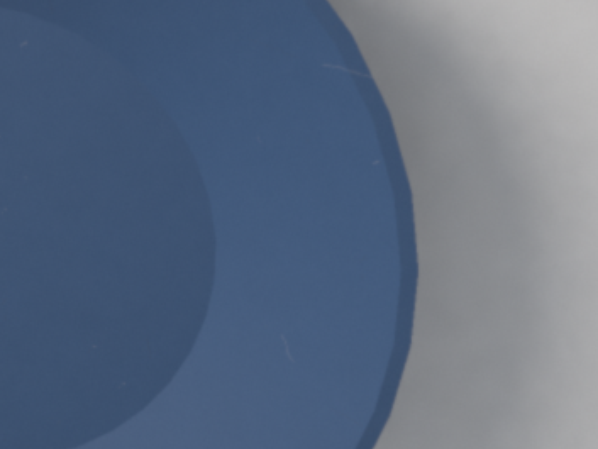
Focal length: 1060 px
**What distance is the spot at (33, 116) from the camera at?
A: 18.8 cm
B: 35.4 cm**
A: 18.8 cm

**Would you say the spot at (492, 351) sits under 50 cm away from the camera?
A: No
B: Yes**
B: Yes

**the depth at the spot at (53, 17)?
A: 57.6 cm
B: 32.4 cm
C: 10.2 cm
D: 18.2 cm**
D: 18.2 cm

